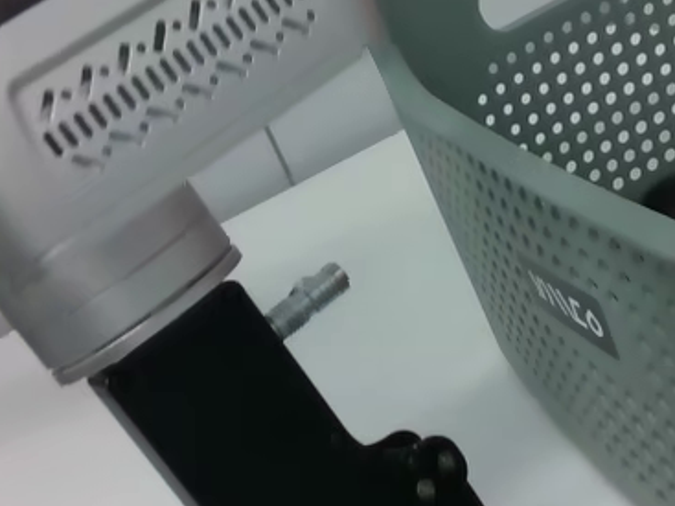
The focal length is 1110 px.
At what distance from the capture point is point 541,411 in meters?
0.462

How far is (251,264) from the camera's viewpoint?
2.288ft

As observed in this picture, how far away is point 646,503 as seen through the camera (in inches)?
14.41

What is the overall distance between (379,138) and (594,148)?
0.297 m

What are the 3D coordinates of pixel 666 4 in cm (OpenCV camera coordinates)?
(15.0, -11.3, 49.9)

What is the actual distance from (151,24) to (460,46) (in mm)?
245

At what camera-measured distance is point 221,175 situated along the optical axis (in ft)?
2.558

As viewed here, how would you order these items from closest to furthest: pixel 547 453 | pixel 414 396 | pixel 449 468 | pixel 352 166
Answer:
pixel 449 468
pixel 547 453
pixel 414 396
pixel 352 166

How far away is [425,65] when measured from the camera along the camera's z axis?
0.469 m

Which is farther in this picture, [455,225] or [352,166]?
[352,166]

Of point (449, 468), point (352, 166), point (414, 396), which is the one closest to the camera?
point (449, 468)

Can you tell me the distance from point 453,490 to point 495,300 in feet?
0.447

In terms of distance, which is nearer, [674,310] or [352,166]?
[674,310]

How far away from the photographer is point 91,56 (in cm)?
24.7

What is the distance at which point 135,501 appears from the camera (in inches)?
20.92

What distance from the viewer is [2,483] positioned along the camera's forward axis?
23.46 inches

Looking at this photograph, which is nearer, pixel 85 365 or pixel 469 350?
pixel 85 365

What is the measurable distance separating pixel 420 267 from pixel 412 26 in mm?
177

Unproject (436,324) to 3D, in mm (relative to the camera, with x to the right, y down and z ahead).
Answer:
(49, 36, 550)

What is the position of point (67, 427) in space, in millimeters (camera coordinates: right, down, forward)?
(-144, 94, 617)

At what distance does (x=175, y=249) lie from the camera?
10.53 inches

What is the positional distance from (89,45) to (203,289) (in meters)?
0.063

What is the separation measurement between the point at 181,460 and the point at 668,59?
0.332 metres
